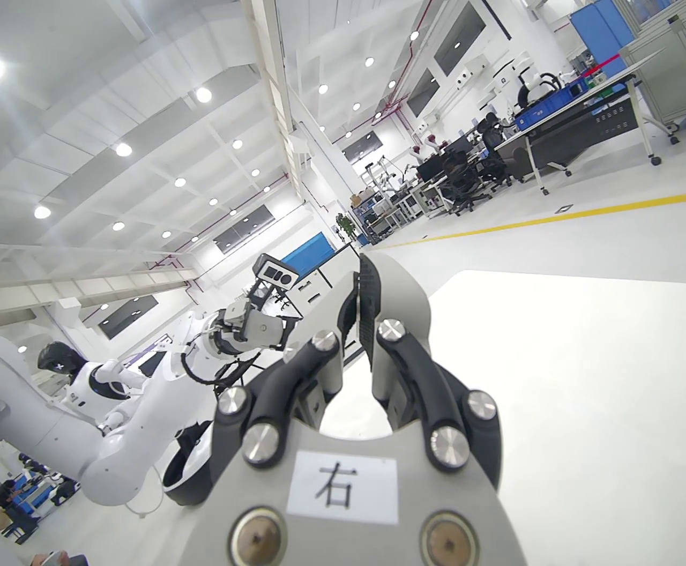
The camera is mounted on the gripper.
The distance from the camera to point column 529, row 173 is 354.7 centimeters.
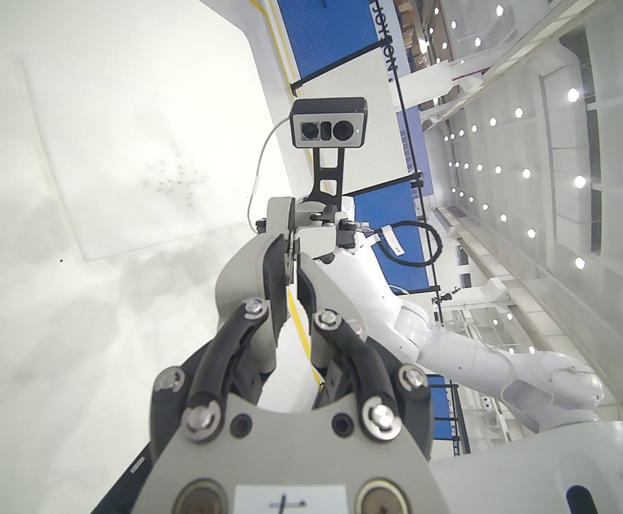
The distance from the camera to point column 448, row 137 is 681.6 centimeters.
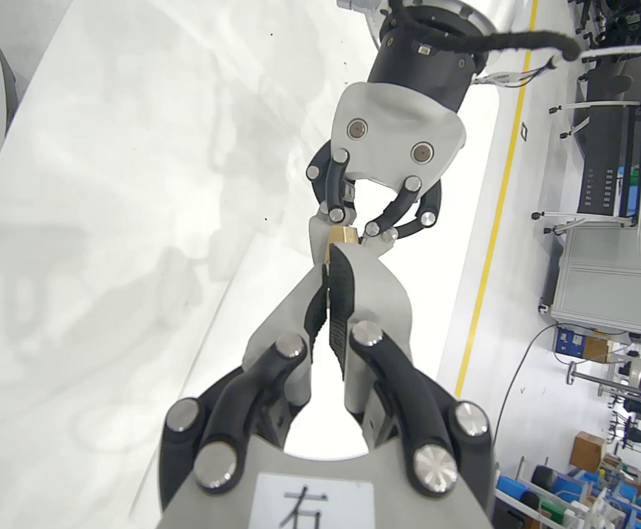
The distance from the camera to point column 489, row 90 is 52.7 centimeters.
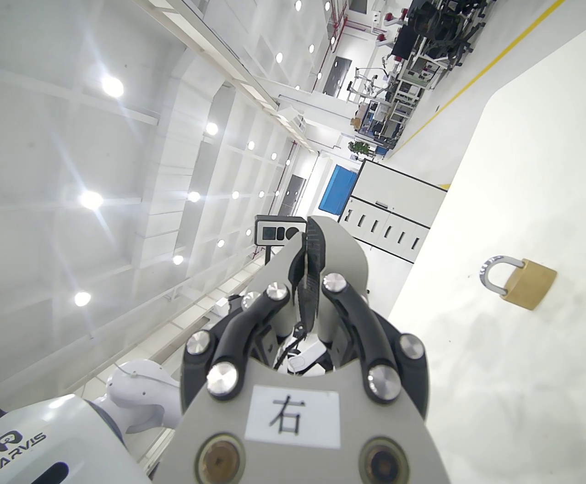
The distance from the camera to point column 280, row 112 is 488.4 centimeters.
